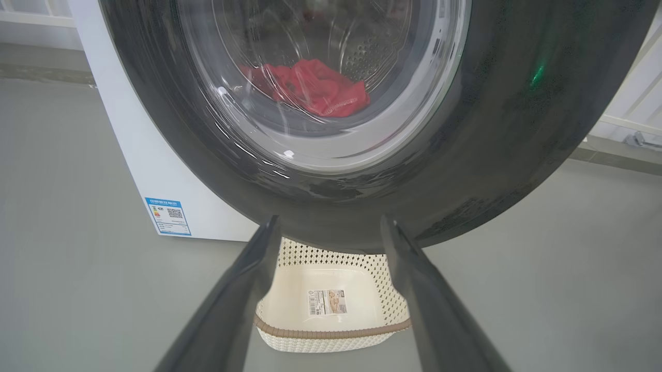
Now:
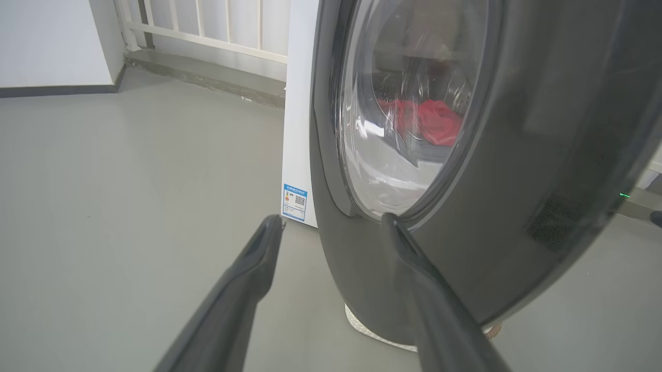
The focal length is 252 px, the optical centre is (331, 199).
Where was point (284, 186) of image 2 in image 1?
[146, 200]
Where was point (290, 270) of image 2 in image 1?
[183, 303]
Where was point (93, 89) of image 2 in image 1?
out of view
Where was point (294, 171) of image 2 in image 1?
[150, 177]
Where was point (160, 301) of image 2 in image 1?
out of view
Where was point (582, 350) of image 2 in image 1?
[495, 286]
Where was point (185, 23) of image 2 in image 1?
out of view
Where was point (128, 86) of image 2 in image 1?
out of view
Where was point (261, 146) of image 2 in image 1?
hidden
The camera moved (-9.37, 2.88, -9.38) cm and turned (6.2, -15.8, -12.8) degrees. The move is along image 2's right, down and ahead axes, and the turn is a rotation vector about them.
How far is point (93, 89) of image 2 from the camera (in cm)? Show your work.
Same point in image 1: out of view, so can't triangulate
Estimated depth ≈ 126.6 cm
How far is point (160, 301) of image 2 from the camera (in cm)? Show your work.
Same point in image 1: out of view, so can't triangulate
Estimated depth ≈ 51.9 cm
